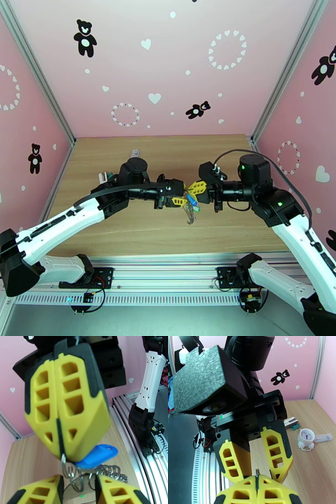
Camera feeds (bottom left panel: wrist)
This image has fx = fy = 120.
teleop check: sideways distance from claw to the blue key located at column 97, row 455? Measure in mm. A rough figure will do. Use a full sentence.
To be in line with the blue key located at column 97, row 455, the fingertips should slide 9 mm right.
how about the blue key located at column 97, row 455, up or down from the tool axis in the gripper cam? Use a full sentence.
For the jaws to point directly at the blue key located at column 97, row 455, the camera frame direction is up.
